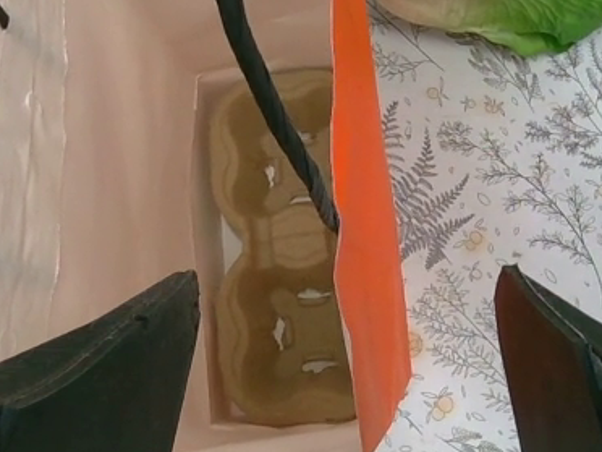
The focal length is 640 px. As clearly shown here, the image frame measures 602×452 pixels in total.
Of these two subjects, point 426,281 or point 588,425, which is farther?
point 426,281

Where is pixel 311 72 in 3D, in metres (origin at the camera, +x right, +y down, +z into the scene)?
(0.007, -0.100, 0.410)

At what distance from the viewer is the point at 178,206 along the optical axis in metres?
0.373

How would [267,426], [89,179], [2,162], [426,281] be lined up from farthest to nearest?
[426,281] > [267,426] > [89,179] > [2,162]

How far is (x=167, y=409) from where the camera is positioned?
0.130 m

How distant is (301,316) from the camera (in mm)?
412

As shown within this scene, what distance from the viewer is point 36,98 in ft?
0.706

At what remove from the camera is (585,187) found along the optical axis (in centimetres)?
41.4

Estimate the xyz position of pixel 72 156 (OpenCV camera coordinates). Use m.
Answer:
(-0.083, -0.025, 0.237)

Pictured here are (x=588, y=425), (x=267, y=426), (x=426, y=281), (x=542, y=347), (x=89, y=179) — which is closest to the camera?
(x=588, y=425)

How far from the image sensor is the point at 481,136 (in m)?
0.430

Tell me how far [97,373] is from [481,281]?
35.0 cm

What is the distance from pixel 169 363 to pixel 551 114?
0.372m

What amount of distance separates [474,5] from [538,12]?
42mm

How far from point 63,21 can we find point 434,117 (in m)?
0.269

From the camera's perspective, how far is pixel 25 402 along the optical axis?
0.078 meters

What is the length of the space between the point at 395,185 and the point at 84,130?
0.768ft

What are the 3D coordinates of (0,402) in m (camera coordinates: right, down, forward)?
(-0.035, 0.020, 0.077)

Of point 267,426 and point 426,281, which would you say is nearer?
point 267,426

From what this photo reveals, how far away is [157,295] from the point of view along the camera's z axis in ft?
0.426

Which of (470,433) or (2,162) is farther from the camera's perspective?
(470,433)

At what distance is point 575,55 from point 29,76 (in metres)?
0.365

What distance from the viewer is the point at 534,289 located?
12.7 centimetres
